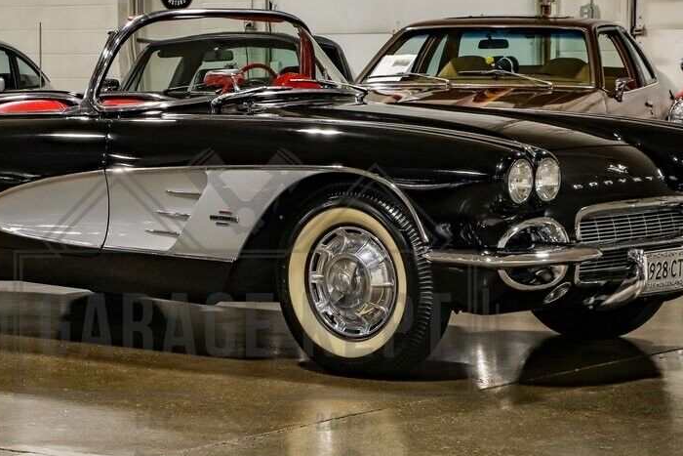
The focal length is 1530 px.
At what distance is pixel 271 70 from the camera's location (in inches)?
261

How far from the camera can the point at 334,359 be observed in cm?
553

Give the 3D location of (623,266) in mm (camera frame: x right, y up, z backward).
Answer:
(1003, -135, -5524)

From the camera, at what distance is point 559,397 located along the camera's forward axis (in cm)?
525

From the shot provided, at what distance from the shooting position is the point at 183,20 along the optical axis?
6.59 m

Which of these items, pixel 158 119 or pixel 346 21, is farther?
pixel 346 21

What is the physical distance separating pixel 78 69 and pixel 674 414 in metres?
13.9

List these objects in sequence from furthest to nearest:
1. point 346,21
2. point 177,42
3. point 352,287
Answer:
point 346,21
point 177,42
point 352,287

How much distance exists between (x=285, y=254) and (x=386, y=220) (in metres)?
0.46

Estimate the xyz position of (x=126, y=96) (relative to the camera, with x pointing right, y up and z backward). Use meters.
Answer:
(-0.89, 0.55, -6.29)

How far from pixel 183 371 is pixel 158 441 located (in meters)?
1.16

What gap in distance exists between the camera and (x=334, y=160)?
544cm

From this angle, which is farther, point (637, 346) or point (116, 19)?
point (116, 19)

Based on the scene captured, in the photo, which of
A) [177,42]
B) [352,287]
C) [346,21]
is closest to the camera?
[352,287]

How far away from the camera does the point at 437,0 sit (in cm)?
1621

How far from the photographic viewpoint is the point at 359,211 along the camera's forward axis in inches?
213

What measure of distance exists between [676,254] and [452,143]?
38.7 inches

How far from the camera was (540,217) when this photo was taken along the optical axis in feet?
17.5

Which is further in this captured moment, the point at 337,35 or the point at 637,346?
the point at 337,35

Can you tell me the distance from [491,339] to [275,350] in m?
0.93

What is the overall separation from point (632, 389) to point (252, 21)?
2.49 m

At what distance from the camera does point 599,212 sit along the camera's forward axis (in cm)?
554

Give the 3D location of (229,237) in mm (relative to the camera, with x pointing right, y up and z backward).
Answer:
(-413, -36, -5646)
